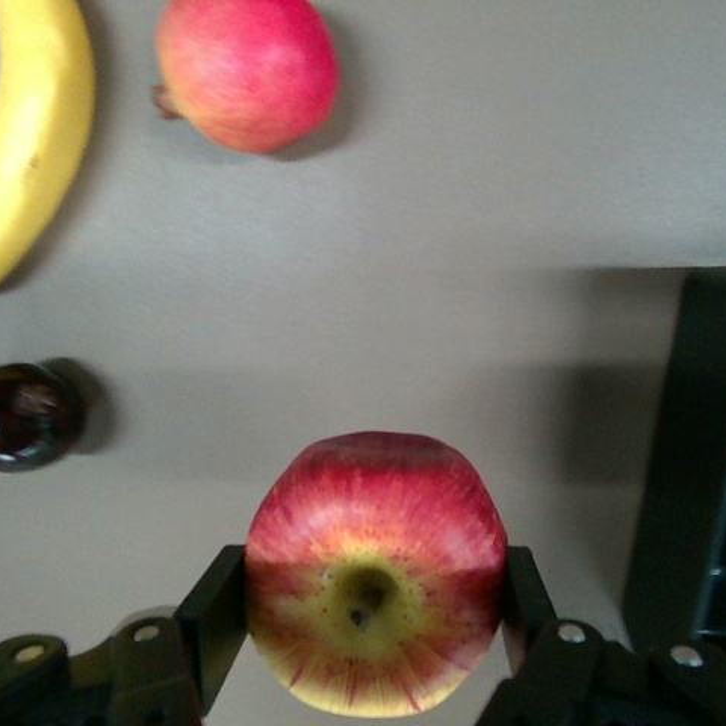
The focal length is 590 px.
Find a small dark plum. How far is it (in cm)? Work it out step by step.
Position in the image: (18, 412)
Endpoints: (21, 363), (21, 471)
Size in the image = 471 - 363 = 108 px
Physical size ≈ 5.8 cm
Depth = focal length * physical size / size in the image = 590 * 5.8 / 108 = 31.7 cm
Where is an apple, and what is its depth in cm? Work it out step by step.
Position in the image: (378, 540)
Endpoints: (247, 573), (502, 573)
Size in the image = 502 - 247 = 255 px
Physical size ≈ 6.2 cm
Depth = focal length * physical size / size in the image = 590 * 6.2 / 255 = 14.3 cm
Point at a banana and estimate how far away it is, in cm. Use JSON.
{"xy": [8, 192], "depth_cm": 29.4}
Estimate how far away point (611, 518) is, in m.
0.352
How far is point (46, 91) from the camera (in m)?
0.282
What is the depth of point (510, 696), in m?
0.088
